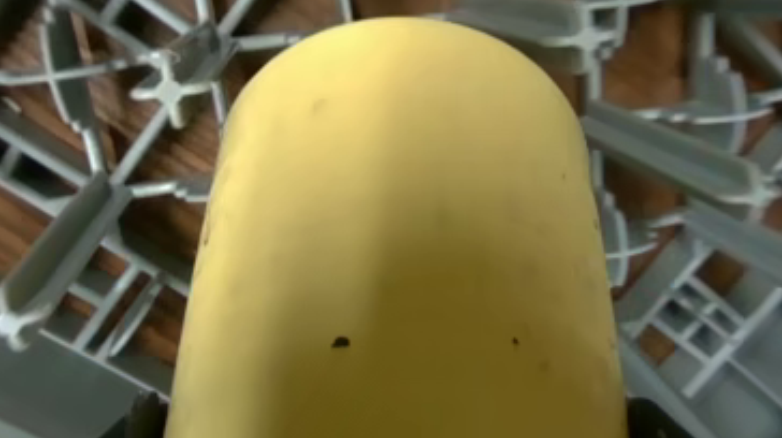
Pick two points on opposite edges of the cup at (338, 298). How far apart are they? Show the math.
Real size ≈ 5.7 cm
Edge pixels: (190, 298), (609, 298)
Size in the image = 609 - 190 = 419 px
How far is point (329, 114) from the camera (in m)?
0.10
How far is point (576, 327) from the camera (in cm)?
8.6
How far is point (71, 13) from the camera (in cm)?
18.2
